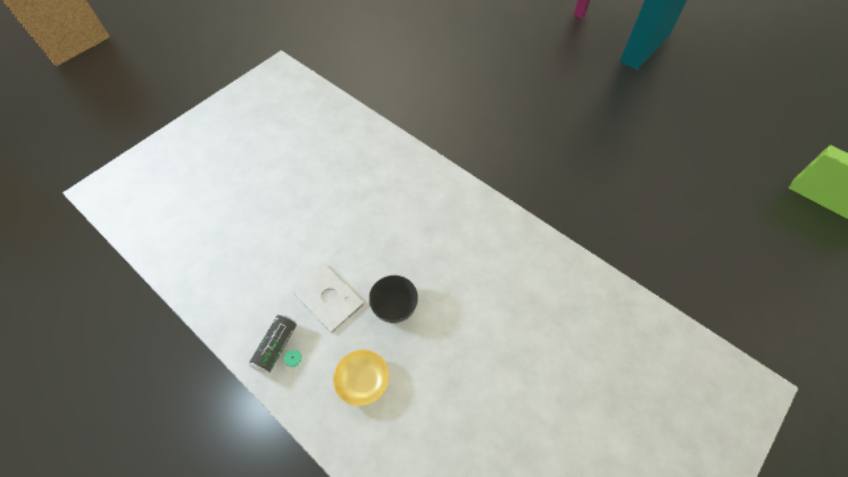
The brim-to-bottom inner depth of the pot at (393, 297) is 54 millimeters.
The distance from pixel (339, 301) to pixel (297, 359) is 170 millimeters.
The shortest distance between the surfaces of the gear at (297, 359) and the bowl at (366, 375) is 94 millimeters.
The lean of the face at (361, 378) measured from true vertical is 90 deg.
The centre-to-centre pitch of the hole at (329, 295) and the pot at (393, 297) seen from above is 166 millimeters.
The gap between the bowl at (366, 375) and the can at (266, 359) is 137 millimeters.
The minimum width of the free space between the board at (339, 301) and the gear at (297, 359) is 83 millimeters.
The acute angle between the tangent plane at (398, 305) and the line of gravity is 90 deg.
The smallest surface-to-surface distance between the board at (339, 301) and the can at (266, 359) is 45 millimeters.
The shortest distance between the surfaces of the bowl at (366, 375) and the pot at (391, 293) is 75 millimeters.
